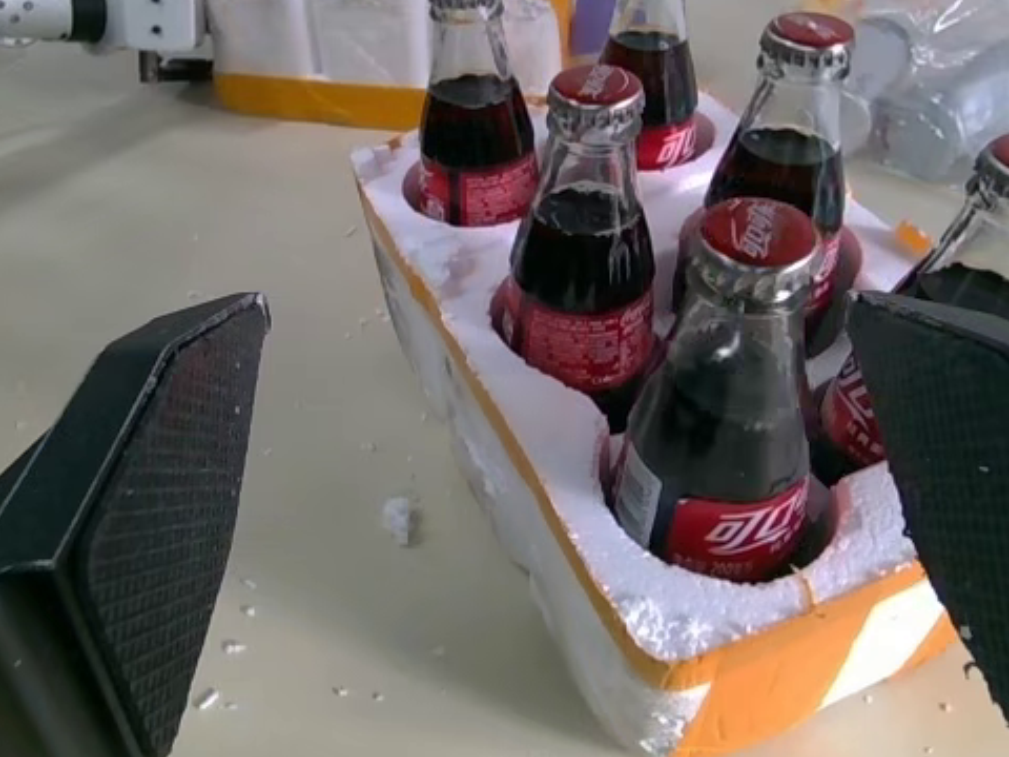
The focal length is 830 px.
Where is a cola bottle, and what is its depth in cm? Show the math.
Pixel: (715, 463)
Endpoints: (655, 370), (808, 401)
Apparent size = √((808 - 655)² + (401 - 370)²) = 156 px
Actual size ≈ 3.8 cm
Depth = focal length · actual size / apparent size = 830 · 3.8 / 156 = 20.2 cm
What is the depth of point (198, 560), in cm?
7.7
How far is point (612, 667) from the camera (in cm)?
22.7
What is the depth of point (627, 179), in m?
0.25
